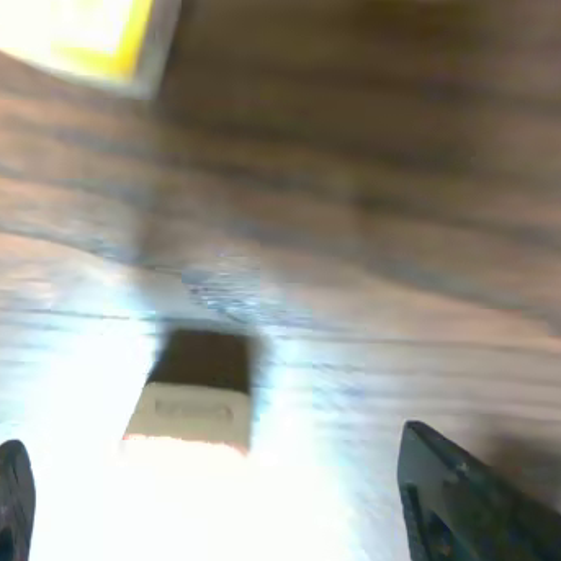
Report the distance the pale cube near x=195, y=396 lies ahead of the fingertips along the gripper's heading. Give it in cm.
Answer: 4.4
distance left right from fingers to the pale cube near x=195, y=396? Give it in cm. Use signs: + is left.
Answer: +0.2
